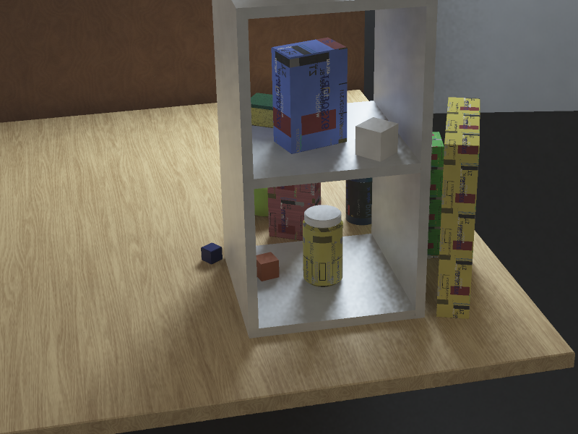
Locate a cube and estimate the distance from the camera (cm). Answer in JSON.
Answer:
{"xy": [267, 266], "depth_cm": 194.7}

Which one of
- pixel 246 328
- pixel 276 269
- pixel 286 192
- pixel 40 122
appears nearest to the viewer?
pixel 246 328

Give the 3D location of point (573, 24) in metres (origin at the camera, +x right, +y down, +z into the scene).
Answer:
(1.272, -0.862, 5.001)

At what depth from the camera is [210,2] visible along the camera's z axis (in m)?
2.695

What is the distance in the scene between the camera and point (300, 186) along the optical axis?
2077 millimetres

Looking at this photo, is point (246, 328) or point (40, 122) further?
point (40, 122)

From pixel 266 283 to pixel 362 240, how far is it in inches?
9.22

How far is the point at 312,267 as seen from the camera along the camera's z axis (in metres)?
1.916

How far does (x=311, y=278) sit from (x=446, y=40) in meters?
3.301

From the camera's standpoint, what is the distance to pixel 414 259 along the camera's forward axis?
6.018 feet

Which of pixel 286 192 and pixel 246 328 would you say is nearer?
pixel 246 328

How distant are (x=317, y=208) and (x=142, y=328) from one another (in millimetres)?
359

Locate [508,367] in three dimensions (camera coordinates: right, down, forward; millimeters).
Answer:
(343, 235, 1751)

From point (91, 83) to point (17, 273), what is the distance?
807mm

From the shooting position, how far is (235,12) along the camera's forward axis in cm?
159.1

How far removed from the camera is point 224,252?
2.091 meters

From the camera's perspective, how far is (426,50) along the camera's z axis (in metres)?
1.662

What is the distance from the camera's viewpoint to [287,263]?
201.1 centimetres
